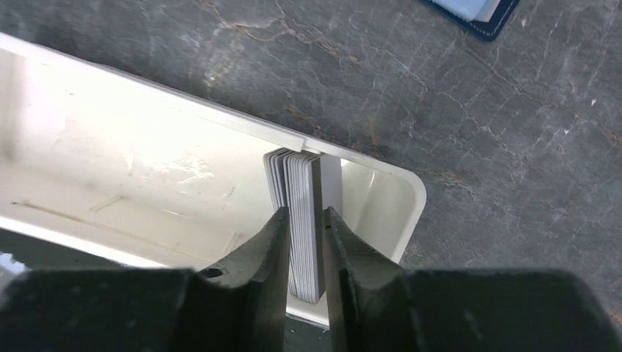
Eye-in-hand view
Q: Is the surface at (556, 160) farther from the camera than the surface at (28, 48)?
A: yes
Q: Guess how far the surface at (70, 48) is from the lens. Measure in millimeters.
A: 203 mm
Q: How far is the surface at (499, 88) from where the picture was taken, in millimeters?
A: 207 mm
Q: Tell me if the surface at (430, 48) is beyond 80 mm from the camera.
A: yes
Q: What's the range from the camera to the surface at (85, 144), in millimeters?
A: 214 mm
